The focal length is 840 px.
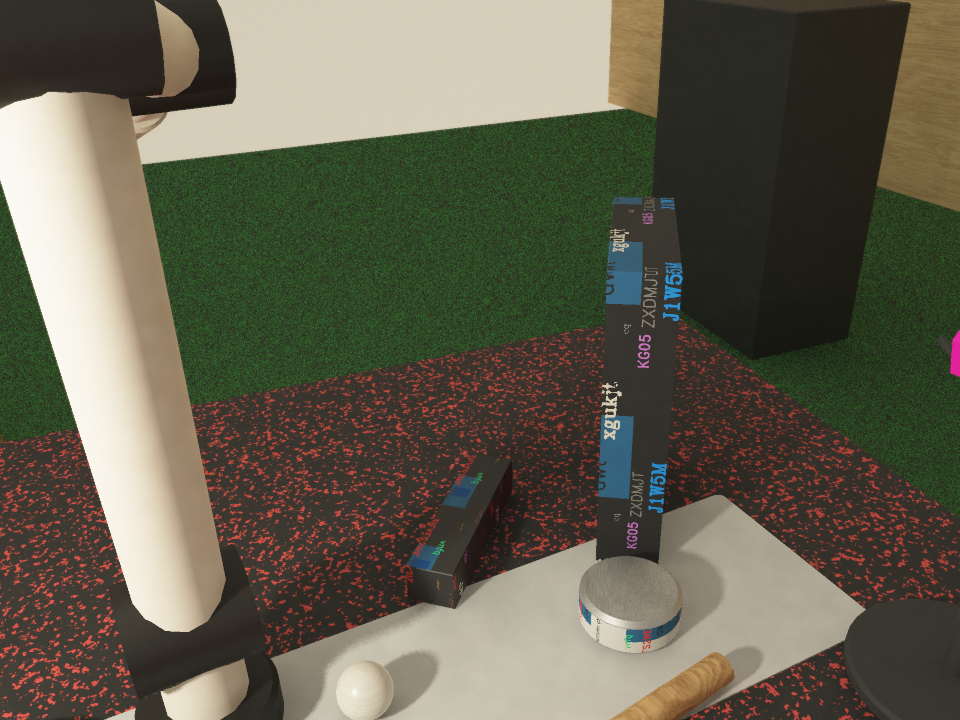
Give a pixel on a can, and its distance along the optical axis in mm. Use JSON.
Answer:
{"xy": [630, 604], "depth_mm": 684}

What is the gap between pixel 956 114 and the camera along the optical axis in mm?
3349

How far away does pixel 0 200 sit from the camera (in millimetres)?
4046

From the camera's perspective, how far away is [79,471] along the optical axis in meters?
0.943

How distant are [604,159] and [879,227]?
1476mm

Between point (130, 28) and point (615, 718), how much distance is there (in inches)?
20.71

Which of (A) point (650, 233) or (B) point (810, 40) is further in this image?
(B) point (810, 40)

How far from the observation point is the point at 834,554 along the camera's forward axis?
781 mm

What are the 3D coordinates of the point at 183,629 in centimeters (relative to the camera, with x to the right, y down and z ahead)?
(-19.3, 17.5, 54.8)

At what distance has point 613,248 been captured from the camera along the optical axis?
691 millimetres

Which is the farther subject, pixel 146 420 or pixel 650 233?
pixel 650 233

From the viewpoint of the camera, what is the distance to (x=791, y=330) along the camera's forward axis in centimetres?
237.5

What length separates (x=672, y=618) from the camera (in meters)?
0.676

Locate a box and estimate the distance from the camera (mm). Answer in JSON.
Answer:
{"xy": [637, 375], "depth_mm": 685}

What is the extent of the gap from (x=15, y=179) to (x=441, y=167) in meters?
4.042

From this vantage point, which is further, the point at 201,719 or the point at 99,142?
the point at 201,719

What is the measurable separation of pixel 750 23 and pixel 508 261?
4.103ft

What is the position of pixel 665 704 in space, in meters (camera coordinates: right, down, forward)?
(0.134, 0.249, 0.610)

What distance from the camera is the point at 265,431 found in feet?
3.292
